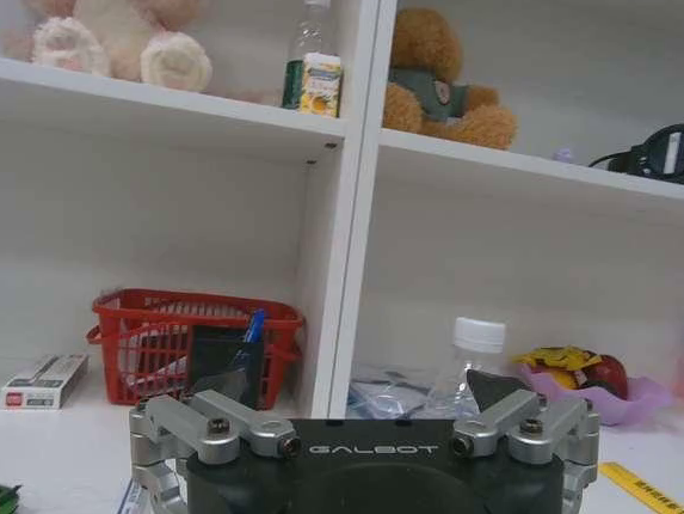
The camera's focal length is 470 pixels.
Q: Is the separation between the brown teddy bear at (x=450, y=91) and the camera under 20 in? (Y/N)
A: N
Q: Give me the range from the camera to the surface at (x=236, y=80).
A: The camera is 27.2 in from the surface at (x=236, y=80).
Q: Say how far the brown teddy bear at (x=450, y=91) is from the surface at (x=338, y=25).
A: About 7.6 in apart.
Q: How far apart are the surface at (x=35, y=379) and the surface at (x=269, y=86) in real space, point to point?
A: I get 19.5 in.
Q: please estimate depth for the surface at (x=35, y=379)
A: That's 20.2 in.
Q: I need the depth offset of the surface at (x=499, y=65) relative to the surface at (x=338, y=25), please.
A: 7.8 in behind.
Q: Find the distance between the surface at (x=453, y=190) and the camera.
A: That's 29.8 in.
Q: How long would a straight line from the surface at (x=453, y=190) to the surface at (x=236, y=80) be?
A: Around 14.6 in, point to point.
